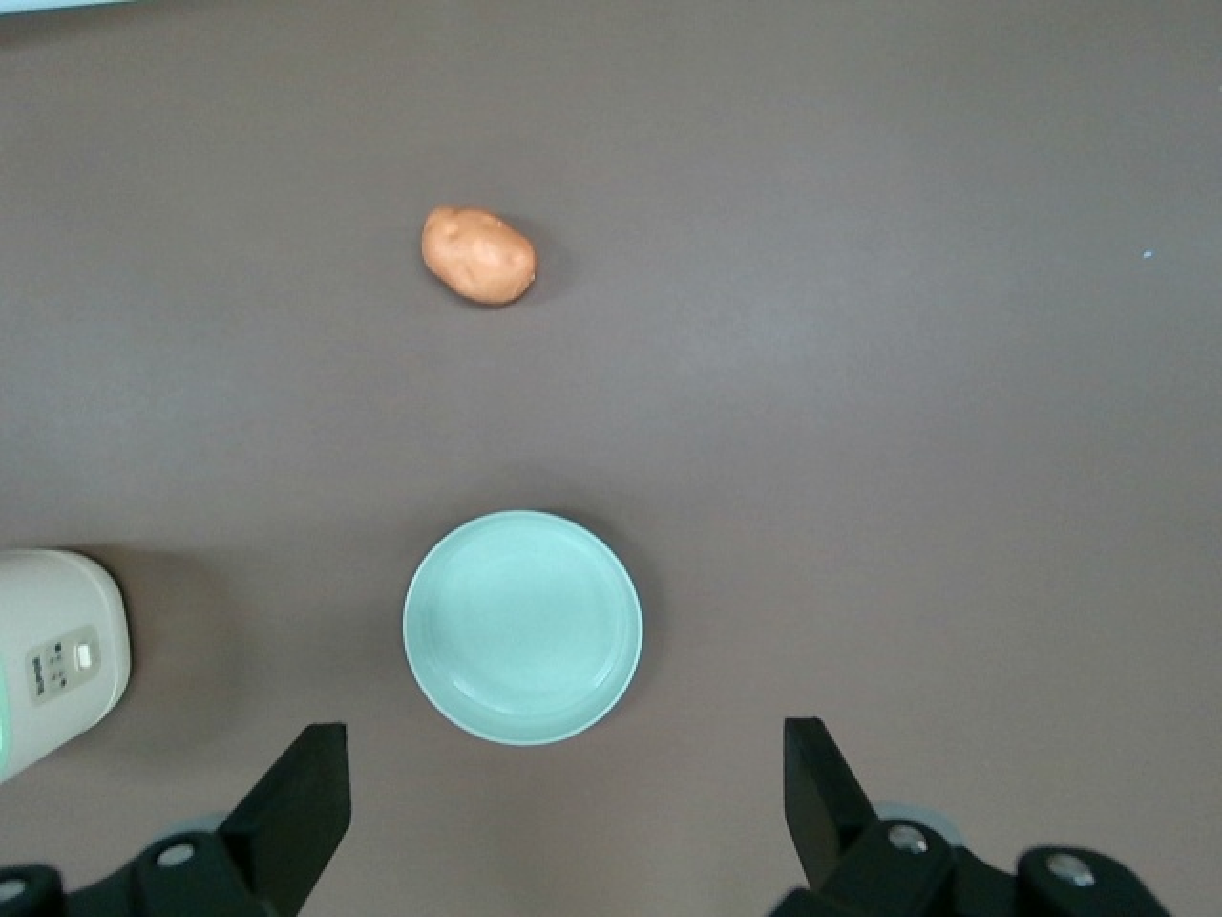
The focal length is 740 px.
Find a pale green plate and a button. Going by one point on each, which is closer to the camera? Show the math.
Pale green plate: at (526, 625), depth ≈ 62.8 cm
Button: at (84, 658), depth ≈ 56.5 cm
Comparison: 56.5 < 62.8
Closer to the camera: button
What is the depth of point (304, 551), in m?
0.63
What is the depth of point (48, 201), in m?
0.61
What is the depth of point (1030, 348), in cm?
60.8
